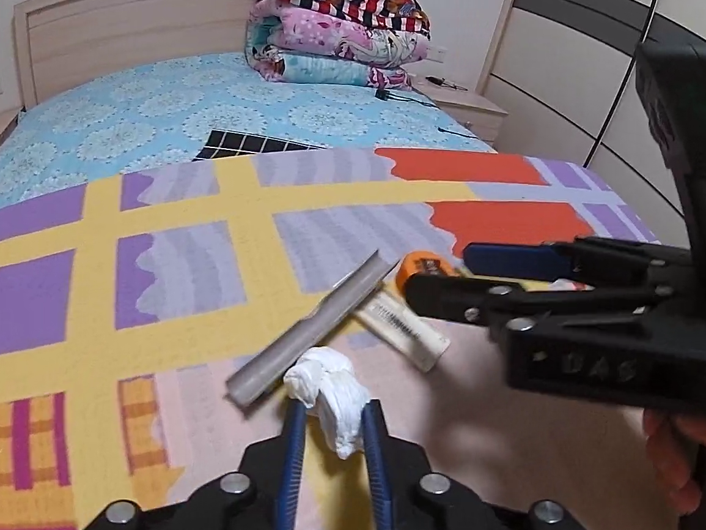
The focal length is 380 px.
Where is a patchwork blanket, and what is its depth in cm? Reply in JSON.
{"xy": [176, 280], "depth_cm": 16.8}
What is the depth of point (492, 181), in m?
0.283
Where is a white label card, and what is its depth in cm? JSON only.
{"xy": [404, 329], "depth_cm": 17.1}
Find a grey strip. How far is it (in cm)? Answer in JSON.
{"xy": [317, 322], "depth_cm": 15.3}
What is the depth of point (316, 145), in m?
0.825
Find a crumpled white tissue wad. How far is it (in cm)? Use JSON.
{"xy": [340, 390], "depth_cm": 12.3}
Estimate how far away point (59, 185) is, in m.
0.614
